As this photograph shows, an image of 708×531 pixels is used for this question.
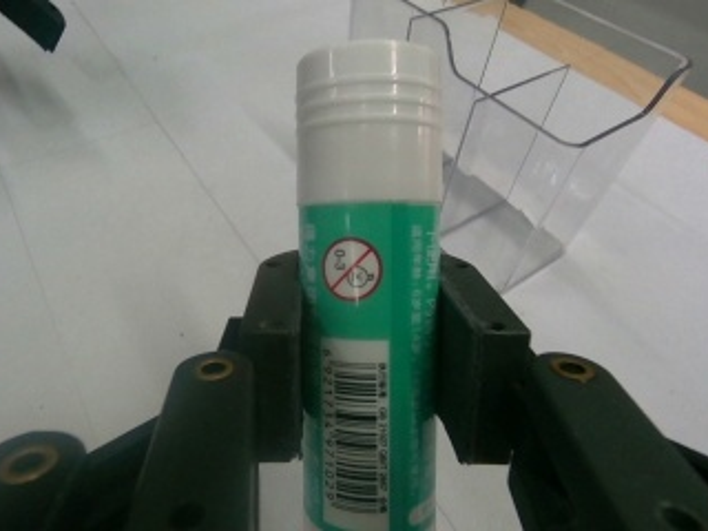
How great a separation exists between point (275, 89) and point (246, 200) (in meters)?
0.114

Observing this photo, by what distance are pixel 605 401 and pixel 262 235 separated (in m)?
0.195

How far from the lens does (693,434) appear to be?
197 millimetres

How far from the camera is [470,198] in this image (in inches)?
8.42

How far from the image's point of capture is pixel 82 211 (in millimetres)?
238

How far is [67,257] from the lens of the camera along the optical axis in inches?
8.63

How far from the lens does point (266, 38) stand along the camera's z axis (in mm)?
374

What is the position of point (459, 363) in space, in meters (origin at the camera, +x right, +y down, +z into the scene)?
(0.017, 0.016, 0.080)

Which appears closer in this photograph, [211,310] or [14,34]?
[211,310]

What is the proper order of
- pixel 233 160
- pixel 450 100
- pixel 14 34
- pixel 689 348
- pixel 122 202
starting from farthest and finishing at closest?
pixel 14 34 → pixel 233 160 → pixel 122 202 → pixel 689 348 → pixel 450 100

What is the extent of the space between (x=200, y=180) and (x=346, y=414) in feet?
0.696

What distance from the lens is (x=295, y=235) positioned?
9.57 inches

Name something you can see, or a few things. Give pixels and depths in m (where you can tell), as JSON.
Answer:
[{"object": "green glue stick", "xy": [366, 321], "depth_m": 0.082}, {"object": "clear box", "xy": [516, 142]}]

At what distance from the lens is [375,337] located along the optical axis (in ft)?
0.269

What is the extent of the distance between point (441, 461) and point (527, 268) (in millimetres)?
105

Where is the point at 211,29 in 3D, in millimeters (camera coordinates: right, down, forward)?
(-114, -189, 376)

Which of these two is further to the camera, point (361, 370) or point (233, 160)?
point (233, 160)

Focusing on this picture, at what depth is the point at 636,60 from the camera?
0.630 feet
